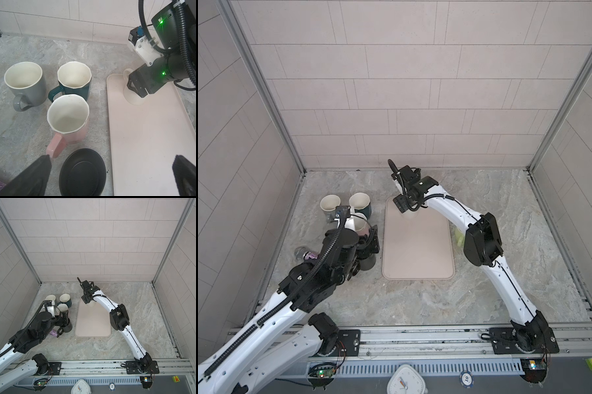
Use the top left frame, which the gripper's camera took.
<question>the move, not forward, that aims the claw at the black mug located at x=82, y=171, in inches? Tell me briefly.</question>
<answer>Roughly 2.5in to the left and 8.3in down.</answer>
<question>Where is the grey mug located at x=23, y=81 left-right relative to the gripper fingers, and how far, in inches? Tell me briefly.</question>
<answer>Maybe 9.2in to the left.</answer>
<question>If the hand keeps moving straight where it points, how far until the fingertips are level with the tray located at x=143, y=144, in inches? Tell me briefly.</question>
<answer>7.8in.</answer>
